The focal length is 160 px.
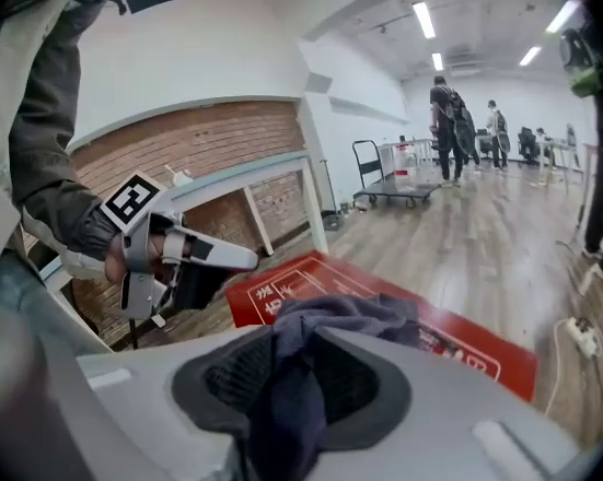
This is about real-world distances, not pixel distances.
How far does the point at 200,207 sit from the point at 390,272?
1409mm

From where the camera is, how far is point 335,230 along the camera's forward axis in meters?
1.708

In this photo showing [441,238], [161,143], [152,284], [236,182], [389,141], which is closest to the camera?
[152,284]

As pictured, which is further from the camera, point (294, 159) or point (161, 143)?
point (161, 143)

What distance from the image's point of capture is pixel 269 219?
1598 millimetres

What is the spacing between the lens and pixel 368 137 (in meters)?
2.763

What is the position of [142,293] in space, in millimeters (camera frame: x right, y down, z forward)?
(-162, 54, 122)

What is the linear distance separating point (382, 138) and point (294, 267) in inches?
164.87

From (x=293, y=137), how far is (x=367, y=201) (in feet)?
4.401

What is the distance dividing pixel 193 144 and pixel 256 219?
805 mm

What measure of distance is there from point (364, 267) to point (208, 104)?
5.677ft

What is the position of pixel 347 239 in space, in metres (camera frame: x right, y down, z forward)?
(0.411, -0.006, 1.456)

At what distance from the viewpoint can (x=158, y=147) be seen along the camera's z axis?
0.852m

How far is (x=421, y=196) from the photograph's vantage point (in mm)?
1499

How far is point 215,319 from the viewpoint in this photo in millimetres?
938

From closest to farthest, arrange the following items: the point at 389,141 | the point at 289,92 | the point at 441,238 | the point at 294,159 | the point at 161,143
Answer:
the point at 294,159 < the point at 161,143 < the point at 441,238 < the point at 289,92 < the point at 389,141

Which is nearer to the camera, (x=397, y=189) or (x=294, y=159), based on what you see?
(x=294, y=159)

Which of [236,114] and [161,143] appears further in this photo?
[236,114]

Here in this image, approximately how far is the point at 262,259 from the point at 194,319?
2.595 ft

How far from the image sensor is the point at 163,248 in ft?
0.466

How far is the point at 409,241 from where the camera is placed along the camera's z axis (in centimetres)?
116.6

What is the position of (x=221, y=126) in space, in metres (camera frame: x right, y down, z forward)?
(-0.653, -0.965, 1.137)

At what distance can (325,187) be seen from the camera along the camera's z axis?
191.0 cm
